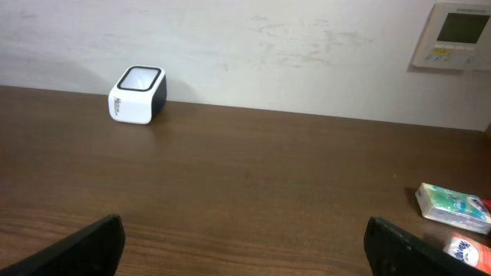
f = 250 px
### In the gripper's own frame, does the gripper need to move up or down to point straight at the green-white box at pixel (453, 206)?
down

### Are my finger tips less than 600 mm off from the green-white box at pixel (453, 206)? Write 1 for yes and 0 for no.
1

